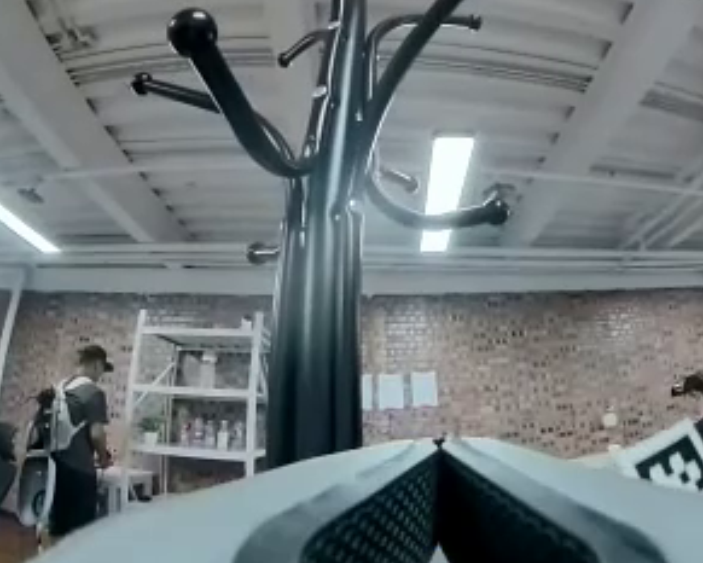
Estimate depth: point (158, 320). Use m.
I'd estimate 3.59 m.
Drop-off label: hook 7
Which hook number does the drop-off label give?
Hook 7
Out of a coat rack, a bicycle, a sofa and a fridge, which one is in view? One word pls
Rack
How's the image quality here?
It's fairly soft and low-res, with the ceiling lights blown out.
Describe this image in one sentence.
A low wrist-camera view looks up at a black coat rack in a room with brick walls and a white beamed ceiling, with a person in a cap by a white shelf at left.
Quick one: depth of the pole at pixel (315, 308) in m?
Somewhere near 0.21 m.
